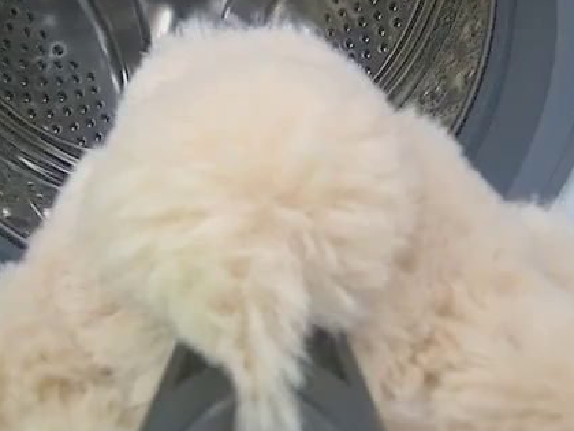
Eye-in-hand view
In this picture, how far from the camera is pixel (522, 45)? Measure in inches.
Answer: Roughly 12.2 in.
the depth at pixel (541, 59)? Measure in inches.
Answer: Roughly 11.7 in.
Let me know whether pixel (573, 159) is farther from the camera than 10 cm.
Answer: Yep.
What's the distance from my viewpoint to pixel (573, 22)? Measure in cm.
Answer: Roughly 27.8 cm.
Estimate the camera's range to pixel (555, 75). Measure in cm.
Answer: Roughly 29.1 cm.
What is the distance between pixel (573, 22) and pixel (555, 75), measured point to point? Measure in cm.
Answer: Roughly 2.3 cm.
